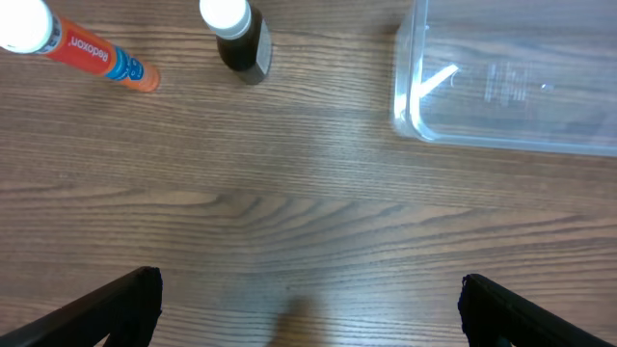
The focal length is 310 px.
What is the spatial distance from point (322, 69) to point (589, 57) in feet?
0.848

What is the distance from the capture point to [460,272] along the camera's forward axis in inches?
12.42

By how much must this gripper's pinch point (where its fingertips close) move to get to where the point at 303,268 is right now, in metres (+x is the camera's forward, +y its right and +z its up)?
(0.222, -0.006, -0.061)

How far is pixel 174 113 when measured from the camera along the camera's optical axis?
1.012 ft

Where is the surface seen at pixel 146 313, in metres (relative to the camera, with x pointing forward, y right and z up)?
(0.088, -0.046, -0.039)

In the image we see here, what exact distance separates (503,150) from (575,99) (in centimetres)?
8.4

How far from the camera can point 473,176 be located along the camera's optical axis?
1.014 feet

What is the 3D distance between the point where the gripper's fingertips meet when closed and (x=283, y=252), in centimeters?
22.7

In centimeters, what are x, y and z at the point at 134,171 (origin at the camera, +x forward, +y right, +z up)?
(31.3, -17.6, 0.3)

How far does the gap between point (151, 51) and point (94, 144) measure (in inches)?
4.28

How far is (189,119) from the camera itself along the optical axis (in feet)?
1.013

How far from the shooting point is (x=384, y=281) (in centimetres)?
31.7

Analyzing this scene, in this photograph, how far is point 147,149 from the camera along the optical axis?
31.1 centimetres

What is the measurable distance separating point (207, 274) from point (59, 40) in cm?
23.1

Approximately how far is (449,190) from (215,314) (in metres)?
0.269

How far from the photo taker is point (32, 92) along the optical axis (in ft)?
1.013

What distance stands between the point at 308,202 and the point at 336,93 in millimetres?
111

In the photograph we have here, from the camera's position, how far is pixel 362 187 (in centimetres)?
31.1

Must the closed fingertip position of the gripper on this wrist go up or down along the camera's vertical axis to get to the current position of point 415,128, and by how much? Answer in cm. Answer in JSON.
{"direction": "up", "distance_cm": 6.5}

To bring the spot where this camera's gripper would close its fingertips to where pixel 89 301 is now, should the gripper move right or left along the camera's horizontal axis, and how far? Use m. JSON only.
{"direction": "left", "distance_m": 0.048}

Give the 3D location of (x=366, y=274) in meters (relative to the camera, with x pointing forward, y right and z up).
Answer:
(0.317, 0.058, -0.101)

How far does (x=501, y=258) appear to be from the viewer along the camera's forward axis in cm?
31.4
